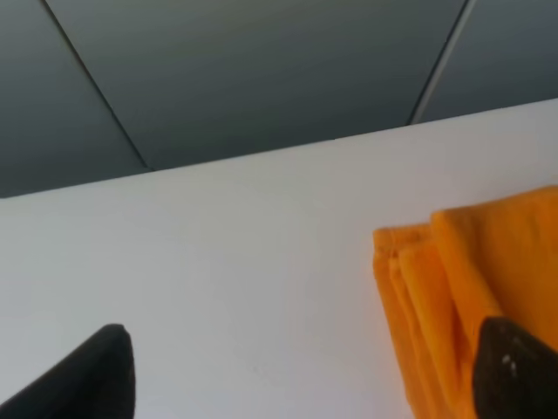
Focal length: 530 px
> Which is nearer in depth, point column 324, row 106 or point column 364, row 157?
Point column 364, row 157
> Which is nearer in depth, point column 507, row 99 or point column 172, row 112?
Point column 172, row 112
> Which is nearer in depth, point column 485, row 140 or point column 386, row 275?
Point column 386, row 275
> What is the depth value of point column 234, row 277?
17.3 inches
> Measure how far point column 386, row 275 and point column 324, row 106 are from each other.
12.1 inches
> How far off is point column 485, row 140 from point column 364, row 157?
4.3 inches
